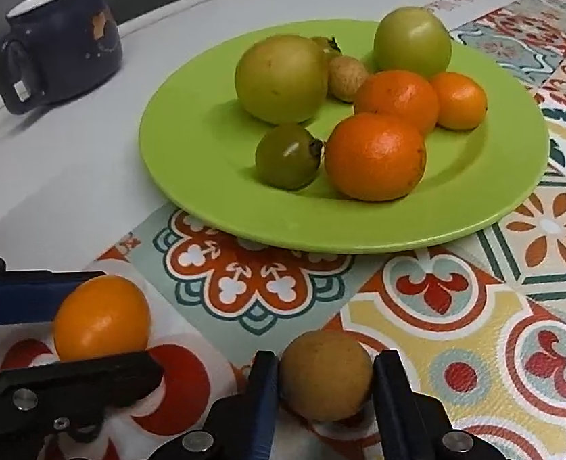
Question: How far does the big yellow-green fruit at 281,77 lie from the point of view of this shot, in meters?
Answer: It's about 0.189 m away.

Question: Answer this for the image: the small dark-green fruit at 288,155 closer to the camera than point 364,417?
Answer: nope

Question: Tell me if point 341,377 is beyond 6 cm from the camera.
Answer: yep

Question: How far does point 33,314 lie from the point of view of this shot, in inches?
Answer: Somewhere near 5.0 in.

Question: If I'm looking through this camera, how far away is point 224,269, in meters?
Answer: Close to 0.168 m.

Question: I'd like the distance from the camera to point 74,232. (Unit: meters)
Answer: Close to 0.193 m.

